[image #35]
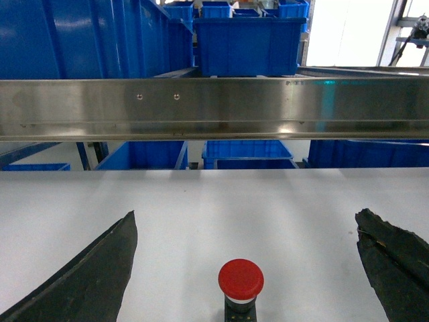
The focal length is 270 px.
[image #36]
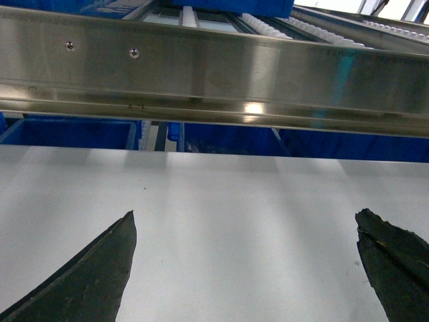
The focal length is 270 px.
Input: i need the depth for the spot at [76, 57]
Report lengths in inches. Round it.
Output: roughly 10 inches
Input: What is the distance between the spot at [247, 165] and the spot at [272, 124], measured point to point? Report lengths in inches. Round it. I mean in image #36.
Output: roughly 3 inches
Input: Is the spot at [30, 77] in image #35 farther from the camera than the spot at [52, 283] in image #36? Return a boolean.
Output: true
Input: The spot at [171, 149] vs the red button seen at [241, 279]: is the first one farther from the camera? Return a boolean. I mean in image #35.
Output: true
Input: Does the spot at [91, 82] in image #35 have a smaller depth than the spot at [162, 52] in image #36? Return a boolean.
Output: false
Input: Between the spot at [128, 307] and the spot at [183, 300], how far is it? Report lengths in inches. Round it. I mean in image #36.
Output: roughly 2 inches
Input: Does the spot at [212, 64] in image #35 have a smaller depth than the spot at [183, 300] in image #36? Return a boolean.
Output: false
